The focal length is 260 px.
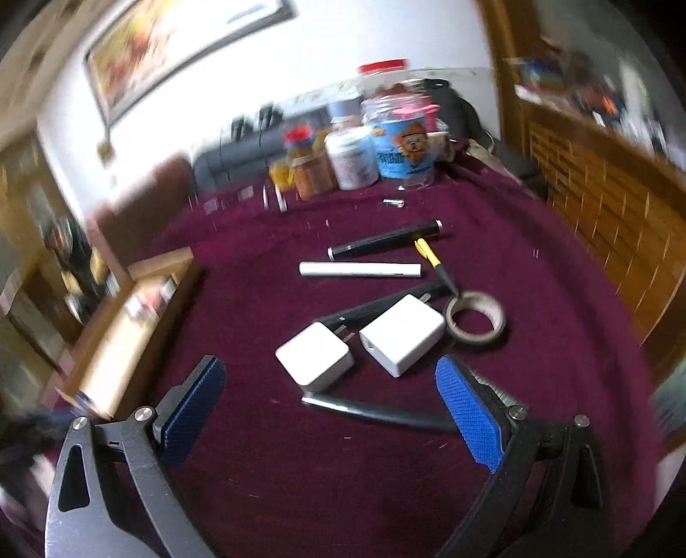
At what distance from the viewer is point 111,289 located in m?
1.303

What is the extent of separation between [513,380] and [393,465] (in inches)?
4.38

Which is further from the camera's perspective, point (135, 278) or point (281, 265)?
point (135, 278)

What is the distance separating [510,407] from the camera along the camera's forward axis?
65mm

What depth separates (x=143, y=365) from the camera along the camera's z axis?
0.813 feet

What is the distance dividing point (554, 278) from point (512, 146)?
1.406m

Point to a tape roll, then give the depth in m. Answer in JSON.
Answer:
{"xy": [474, 318], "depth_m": 0.212}

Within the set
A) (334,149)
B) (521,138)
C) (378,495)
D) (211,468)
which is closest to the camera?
(378,495)

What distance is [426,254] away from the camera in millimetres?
275

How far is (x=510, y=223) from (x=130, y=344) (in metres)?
0.579

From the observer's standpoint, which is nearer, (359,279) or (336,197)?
(359,279)

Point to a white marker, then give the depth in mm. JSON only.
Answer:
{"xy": [360, 269], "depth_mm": 288}

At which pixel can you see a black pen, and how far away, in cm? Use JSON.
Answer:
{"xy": [377, 410], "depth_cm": 17.1}

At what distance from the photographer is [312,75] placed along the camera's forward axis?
1.249m

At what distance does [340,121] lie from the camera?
0.484 meters

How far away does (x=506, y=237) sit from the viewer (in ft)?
0.885

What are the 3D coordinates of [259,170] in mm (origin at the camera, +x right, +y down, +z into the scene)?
(-420, -661, 1436)

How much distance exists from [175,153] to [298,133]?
1788 mm

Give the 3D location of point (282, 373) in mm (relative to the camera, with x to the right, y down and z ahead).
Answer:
(-43, 84, 230)

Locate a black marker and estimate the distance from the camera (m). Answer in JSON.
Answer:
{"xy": [386, 243], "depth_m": 0.312}

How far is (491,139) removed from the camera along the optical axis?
1043mm
